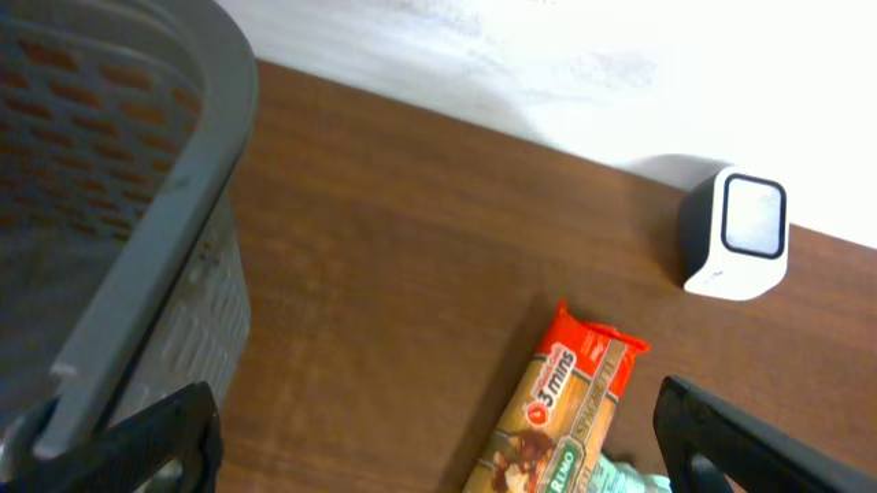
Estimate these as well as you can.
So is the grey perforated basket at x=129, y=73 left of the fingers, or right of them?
For the grey perforated basket, it's left.
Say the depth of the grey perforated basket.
The camera is 21.9 cm from the grey perforated basket.
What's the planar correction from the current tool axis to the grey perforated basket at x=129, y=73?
To center the grey perforated basket at x=129, y=73 on the tool axis, the gripper moves 15.5 cm to the left and 5.4 cm up.
